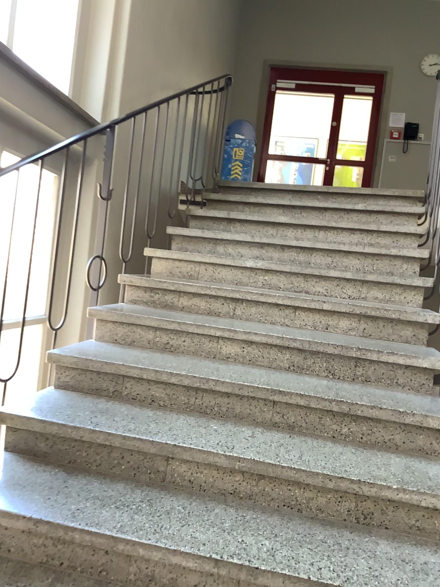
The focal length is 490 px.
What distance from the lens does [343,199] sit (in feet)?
11.6

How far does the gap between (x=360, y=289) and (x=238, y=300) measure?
648 mm

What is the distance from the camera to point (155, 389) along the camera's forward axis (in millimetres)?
1963

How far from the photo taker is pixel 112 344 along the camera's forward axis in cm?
235

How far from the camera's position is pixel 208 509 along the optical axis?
1.50 meters

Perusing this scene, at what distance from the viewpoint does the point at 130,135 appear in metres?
3.24

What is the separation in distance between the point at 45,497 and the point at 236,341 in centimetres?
103

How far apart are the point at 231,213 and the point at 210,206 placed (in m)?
0.22

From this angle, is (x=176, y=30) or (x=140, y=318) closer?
(x=140, y=318)

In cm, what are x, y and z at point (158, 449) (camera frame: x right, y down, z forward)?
(-20, 54, 162)

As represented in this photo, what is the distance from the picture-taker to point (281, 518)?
151 cm

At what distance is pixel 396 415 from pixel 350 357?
372 millimetres

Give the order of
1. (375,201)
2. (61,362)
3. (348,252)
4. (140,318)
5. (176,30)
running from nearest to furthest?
(61,362)
(140,318)
(348,252)
(375,201)
(176,30)

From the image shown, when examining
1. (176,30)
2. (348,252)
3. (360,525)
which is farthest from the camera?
(176,30)

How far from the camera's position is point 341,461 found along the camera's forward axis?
1608mm

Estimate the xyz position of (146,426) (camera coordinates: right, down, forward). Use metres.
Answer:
(-0.26, 0.50, 1.74)

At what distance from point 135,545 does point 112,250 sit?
1700 mm

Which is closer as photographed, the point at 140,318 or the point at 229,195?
the point at 140,318

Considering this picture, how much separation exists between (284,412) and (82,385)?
835 mm

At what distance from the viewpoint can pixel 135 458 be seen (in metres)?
1.65

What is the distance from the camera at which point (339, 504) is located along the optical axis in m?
1.53

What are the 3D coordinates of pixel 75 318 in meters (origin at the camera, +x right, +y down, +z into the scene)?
(-0.71, 0.16, 2.42)

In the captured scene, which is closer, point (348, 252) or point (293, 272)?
point (293, 272)
